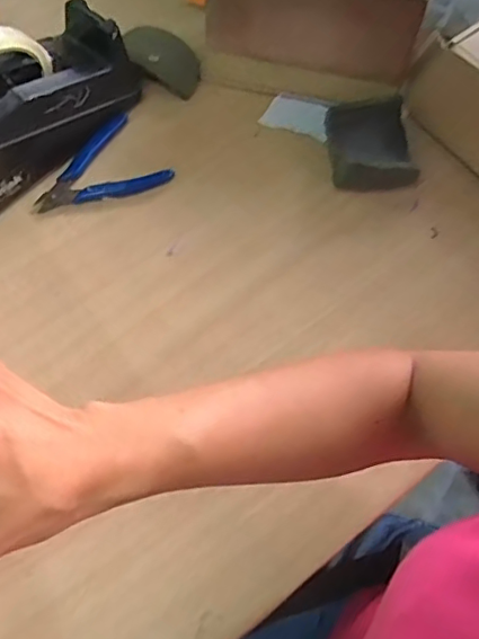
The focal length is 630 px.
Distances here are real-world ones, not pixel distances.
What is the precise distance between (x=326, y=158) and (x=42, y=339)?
32.0 cm

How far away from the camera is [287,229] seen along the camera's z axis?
599 millimetres

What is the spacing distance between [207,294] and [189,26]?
33.6 centimetres

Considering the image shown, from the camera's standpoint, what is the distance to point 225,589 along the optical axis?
0.47m

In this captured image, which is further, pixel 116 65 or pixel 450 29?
pixel 450 29

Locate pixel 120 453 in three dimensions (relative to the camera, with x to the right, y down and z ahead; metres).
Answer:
(-0.057, 0.064, 0.303)

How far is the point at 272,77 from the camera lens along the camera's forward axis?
0.68 metres

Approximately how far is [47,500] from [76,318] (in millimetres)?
287

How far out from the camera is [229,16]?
635mm

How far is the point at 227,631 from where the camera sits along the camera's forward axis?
45.7cm

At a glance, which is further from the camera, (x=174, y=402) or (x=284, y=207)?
(x=284, y=207)

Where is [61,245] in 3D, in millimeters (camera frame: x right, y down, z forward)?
(-161, -67, 563)

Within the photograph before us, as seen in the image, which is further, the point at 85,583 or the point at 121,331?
the point at 121,331

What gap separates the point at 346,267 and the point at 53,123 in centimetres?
29.7

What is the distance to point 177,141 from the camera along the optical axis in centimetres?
62.1

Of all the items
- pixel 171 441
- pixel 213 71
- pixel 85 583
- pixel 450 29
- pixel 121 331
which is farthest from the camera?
pixel 450 29

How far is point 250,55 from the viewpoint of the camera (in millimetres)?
674

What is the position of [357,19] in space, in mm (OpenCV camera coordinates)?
(117, -295, 611)

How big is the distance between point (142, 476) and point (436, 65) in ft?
1.69

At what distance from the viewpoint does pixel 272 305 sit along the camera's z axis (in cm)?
56.5

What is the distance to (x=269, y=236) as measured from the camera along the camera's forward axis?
592mm

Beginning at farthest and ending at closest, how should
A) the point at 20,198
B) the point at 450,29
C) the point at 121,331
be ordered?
the point at 450,29 > the point at 20,198 > the point at 121,331

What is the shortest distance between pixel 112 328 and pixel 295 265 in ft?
0.58
